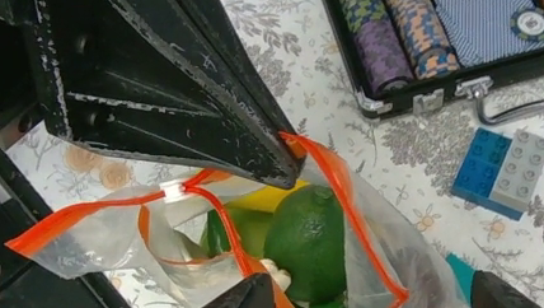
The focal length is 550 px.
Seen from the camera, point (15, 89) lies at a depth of 19.9 cm.
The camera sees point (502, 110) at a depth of 49.5 cm.
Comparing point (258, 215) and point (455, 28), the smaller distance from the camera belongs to point (258, 215).
